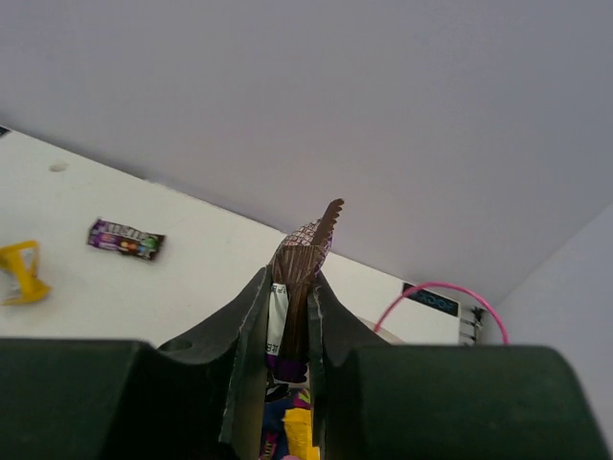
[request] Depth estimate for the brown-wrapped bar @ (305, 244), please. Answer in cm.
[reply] 12.3cm
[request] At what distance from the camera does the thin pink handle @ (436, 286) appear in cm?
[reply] 70.5cm
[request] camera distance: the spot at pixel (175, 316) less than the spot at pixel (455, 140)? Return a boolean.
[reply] False
